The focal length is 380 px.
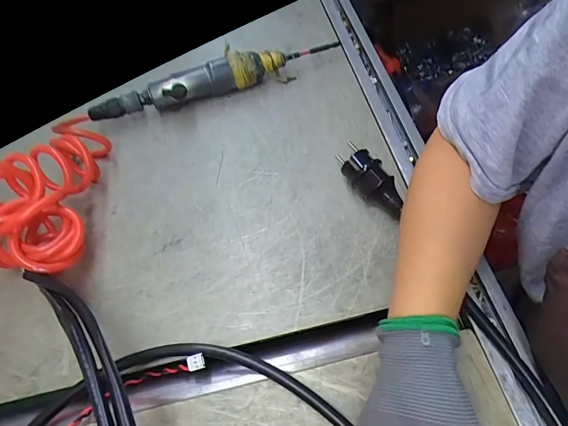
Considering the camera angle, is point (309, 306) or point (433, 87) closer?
point (309, 306)

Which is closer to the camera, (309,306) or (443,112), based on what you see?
(443,112)

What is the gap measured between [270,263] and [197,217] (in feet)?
0.318

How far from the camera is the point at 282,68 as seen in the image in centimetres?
49.4

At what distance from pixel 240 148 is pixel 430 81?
76.3 cm

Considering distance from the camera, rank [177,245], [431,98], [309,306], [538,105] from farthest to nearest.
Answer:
1. [431,98]
2. [177,245]
3. [309,306]
4. [538,105]

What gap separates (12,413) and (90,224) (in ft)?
0.614

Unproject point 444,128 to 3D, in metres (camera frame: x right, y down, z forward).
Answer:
(0.135, -0.071, 0.318)

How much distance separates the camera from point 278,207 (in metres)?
0.409

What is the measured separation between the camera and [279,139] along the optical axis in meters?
0.449

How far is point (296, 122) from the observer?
0.469 meters

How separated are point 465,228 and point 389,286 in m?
0.096

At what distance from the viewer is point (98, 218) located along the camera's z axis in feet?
1.376

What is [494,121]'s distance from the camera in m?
0.273

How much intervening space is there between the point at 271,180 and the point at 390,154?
0.140 m

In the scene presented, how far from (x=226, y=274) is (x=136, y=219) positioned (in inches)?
4.83

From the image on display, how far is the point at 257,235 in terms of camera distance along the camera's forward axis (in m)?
0.397

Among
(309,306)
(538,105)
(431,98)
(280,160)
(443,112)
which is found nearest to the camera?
(538,105)

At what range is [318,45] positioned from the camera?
1.626 ft

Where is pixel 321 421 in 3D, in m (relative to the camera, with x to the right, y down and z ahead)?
(0.031, 0.169, 0.308)

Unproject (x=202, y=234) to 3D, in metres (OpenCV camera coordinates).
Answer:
(-0.086, 0.023, 0.403)

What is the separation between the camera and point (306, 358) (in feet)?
1.163

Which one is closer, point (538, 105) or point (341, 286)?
point (538, 105)
